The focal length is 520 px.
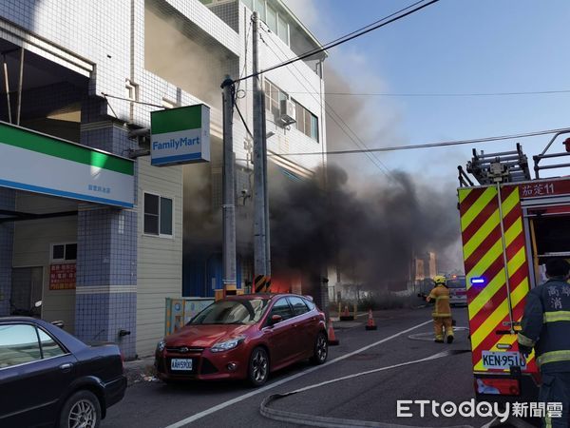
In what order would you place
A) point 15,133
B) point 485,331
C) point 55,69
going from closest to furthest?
point 485,331, point 15,133, point 55,69

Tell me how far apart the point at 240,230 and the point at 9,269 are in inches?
257

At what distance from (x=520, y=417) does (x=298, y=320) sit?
175 inches

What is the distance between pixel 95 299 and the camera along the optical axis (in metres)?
10.1

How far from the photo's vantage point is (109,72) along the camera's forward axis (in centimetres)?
1033

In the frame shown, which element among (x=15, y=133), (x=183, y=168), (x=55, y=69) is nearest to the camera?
(x=15, y=133)

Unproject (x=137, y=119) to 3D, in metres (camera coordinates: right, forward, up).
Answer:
(-3.11, 10.92, 1.99)

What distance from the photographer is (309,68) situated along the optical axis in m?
22.0

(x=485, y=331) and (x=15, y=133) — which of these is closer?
(x=485, y=331)

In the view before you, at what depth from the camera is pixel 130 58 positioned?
433 inches

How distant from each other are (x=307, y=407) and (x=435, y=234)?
60.6ft

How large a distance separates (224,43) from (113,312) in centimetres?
837

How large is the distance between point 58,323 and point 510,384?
427cm

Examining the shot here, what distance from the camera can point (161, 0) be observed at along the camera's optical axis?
12.2 m

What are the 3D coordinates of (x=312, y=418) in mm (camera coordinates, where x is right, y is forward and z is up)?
(271, 5188, -2047)

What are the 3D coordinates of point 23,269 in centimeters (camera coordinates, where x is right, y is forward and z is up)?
(-588, 1166, -125)

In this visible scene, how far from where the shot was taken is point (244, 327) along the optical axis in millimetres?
7406

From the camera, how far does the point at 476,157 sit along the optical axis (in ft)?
17.3

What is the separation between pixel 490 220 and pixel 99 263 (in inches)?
311

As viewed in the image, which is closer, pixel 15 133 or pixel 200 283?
pixel 15 133

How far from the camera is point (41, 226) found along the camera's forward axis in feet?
38.1

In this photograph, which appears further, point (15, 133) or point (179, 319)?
point (179, 319)

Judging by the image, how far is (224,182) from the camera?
10664mm
